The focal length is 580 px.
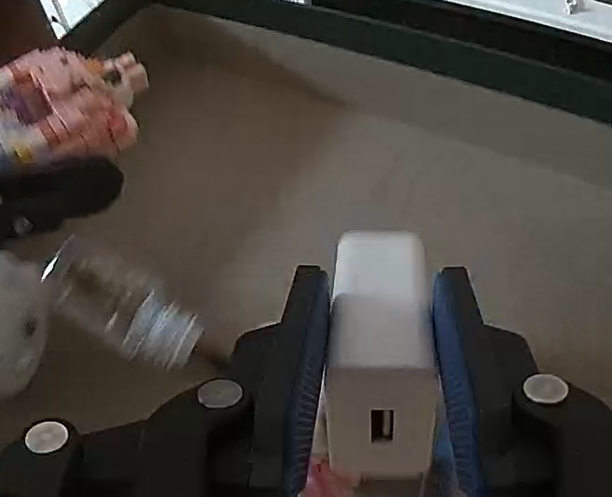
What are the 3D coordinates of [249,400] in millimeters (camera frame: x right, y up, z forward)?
(-9, -23, 83)

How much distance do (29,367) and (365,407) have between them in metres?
0.158

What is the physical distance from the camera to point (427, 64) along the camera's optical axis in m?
0.221

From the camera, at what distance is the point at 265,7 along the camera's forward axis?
0.241m

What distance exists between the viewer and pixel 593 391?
181 mm

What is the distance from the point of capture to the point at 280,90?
0.898 ft

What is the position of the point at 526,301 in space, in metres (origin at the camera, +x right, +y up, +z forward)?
(0.081, -0.022, 0.205)

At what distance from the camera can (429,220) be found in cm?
22.9

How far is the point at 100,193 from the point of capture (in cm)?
16.2

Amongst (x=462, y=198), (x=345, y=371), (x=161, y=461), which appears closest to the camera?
(x=161, y=461)

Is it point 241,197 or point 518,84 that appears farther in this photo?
point 241,197

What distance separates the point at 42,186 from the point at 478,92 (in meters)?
0.166

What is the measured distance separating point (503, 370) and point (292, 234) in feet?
0.513

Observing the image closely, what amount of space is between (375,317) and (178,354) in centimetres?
10.4

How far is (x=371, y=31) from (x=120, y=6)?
0.133m

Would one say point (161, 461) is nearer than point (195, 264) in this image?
Yes

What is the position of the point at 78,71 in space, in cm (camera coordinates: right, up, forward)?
(-7.2, 5.2, 16.4)

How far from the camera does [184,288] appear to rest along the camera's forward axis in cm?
22.7

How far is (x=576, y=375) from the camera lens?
0.611 ft

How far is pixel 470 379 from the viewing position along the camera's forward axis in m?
0.082

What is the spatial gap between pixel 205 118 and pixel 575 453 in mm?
242

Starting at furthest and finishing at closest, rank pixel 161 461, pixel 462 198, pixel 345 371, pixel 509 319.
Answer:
pixel 462 198
pixel 509 319
pixel 345 371
pixel 161 461
